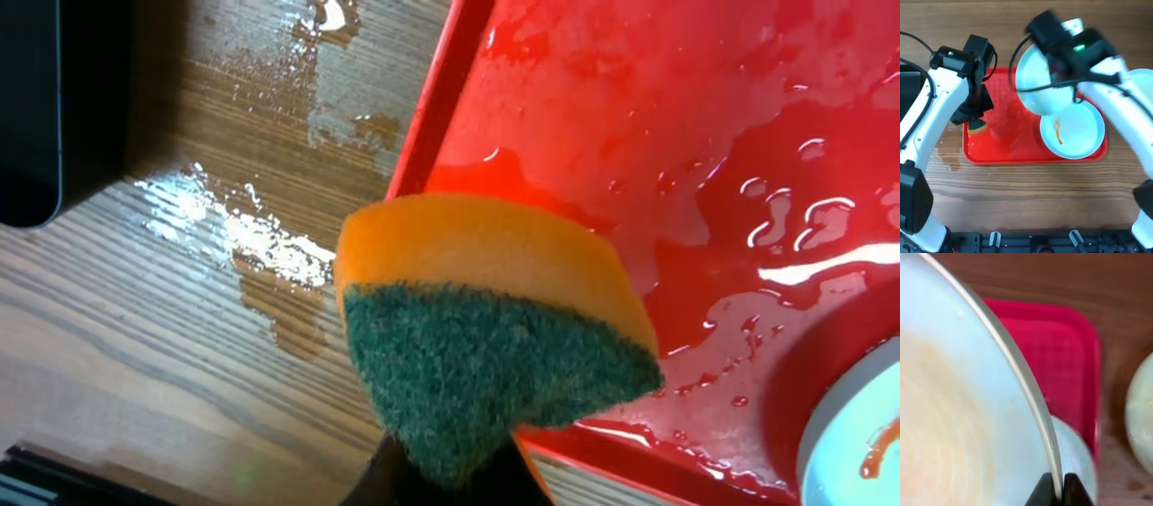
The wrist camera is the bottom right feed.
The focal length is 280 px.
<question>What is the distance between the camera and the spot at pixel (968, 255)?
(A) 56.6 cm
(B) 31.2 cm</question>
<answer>B</answer>
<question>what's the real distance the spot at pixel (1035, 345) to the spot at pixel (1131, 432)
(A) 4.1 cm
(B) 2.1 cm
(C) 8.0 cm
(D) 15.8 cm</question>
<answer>D</answer>
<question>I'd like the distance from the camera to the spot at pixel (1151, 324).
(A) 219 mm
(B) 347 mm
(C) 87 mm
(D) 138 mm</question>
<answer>B</answer>
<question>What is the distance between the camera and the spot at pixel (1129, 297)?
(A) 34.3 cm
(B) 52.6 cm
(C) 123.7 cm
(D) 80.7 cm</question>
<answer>A</answer>
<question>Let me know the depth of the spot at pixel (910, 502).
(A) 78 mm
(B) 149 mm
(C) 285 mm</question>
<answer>B</answer>
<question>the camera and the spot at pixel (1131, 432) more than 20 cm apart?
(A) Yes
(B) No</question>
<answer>A</answer>
